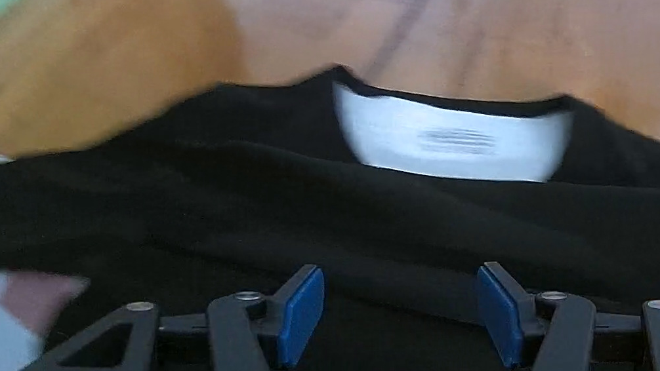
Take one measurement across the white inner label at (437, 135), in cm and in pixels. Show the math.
Physical span ≈ 15.5 cm
Endpoints: (341, 125), (564, 150)
Span in pixels = sqrt((564 - 341)^2 + (150 - 125)^2) = 224 px
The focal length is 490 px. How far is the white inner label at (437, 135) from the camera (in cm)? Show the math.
Distance = focal length * physical span / span in pixels = 490 * 15.5 / 224 = 33.9 cm
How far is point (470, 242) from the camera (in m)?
0.27
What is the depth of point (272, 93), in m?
0.38
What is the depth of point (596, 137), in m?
0.32
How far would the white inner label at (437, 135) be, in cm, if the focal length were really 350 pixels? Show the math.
Distance = focal length * physical span / span in pixels = 350 * 15.5 / 224 = 24.2 cm
